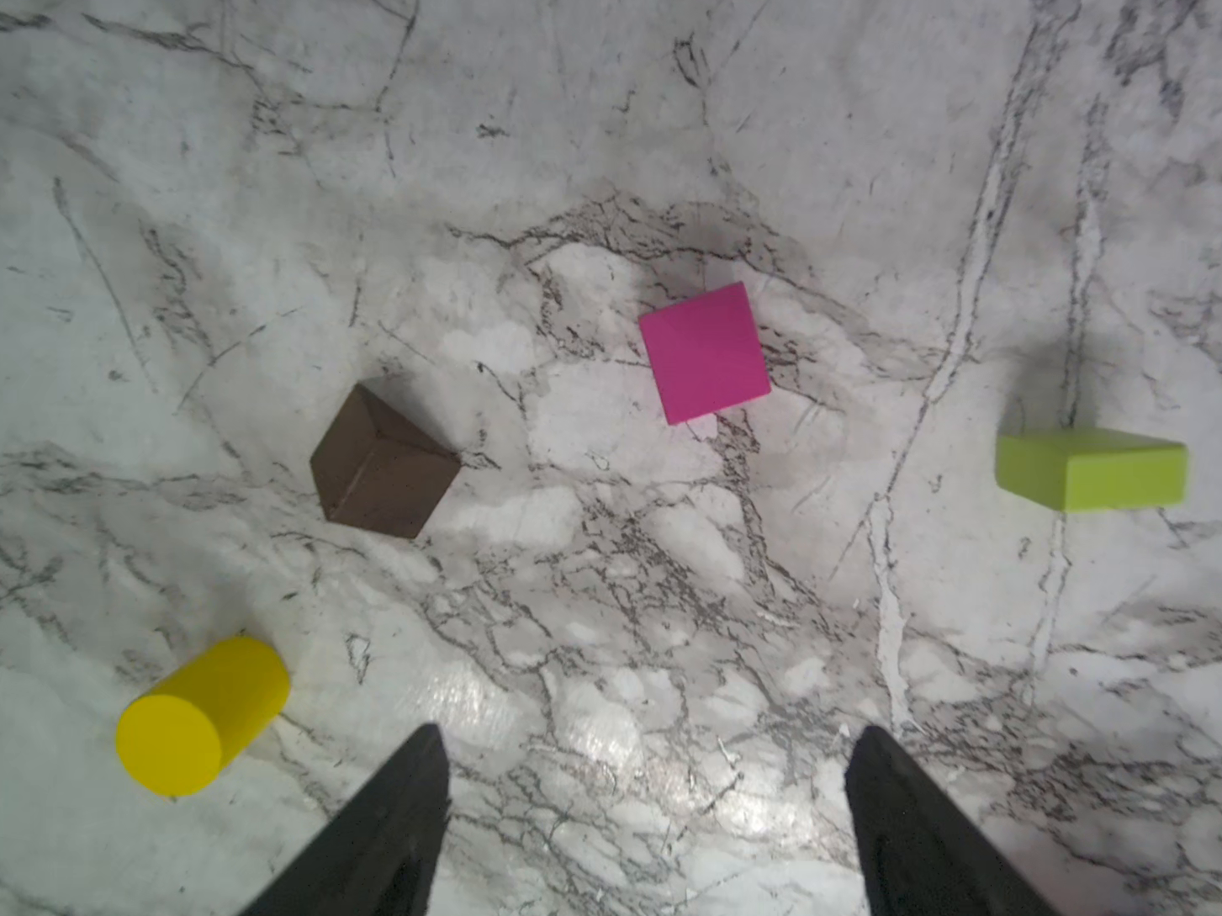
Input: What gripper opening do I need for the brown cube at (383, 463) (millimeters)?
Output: 38
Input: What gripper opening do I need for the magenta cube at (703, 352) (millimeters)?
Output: 30
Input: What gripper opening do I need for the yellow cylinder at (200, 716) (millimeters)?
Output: 29
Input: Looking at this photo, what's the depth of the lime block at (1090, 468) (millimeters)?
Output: 142
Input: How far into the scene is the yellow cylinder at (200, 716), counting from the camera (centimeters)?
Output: 15.6
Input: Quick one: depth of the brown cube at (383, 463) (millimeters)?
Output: 157
